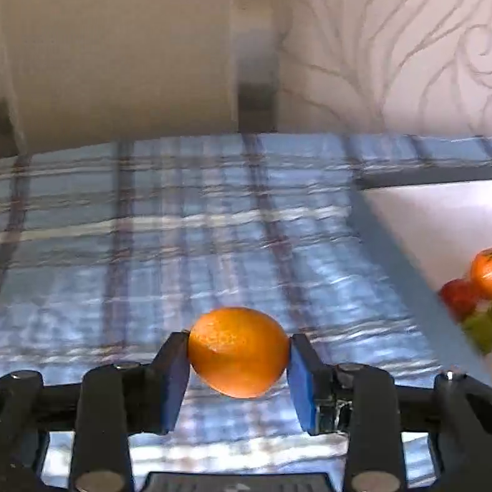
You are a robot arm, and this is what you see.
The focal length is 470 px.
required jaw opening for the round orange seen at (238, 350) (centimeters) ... 3.2
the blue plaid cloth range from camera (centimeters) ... 35.6
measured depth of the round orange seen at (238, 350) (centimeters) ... 14.1
